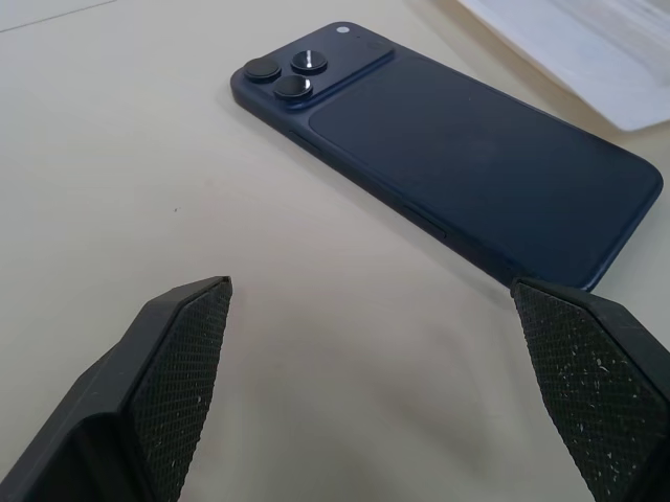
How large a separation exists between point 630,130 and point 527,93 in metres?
0.049

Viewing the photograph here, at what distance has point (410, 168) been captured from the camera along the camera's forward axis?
0.149 metres

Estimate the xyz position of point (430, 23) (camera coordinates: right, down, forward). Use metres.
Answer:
(0.056, -0.136, 0.239)

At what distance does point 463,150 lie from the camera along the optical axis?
0.155m

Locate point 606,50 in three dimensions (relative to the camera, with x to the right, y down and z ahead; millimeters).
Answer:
(144, -109, 215)

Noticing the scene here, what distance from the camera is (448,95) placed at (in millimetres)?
176

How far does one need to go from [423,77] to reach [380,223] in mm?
80

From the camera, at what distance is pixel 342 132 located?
0.161 meters

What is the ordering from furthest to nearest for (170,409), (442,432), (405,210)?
(405,210), (442,432), (170,409)

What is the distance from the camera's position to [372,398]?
0.109m

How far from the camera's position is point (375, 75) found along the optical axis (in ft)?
0.605

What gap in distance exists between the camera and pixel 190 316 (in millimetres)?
75

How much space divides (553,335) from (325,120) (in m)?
0.118

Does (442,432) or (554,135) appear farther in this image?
(554,135)

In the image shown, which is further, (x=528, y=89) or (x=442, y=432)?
(x=528, y=89)

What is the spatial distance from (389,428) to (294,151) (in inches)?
4.60

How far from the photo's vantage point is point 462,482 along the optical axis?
0.321 feet

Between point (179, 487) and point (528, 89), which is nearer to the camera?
point (179, 487)

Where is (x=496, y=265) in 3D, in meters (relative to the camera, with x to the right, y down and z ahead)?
(0.051, 0.003, 0.129)

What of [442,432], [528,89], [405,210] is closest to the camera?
[442,432]

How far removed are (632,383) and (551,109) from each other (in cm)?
17.3

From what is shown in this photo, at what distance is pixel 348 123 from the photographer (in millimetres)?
164
